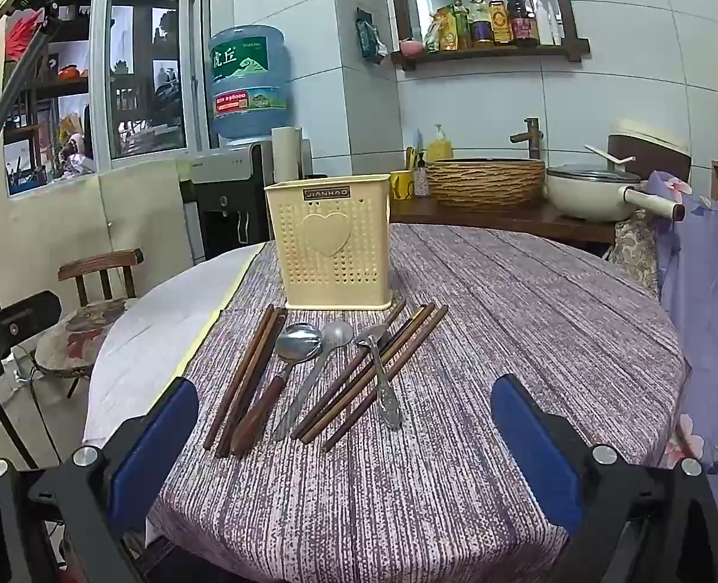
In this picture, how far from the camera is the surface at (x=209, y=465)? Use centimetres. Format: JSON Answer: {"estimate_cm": 21.3}
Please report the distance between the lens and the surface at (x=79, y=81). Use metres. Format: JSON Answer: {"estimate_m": 0.789}
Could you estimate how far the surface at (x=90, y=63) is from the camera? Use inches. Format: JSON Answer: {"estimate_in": 28.7}
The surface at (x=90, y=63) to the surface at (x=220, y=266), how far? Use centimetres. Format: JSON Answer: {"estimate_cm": 87.6}
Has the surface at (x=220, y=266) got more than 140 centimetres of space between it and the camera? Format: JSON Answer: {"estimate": false}
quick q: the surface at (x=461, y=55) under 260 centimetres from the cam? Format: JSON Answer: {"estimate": true}
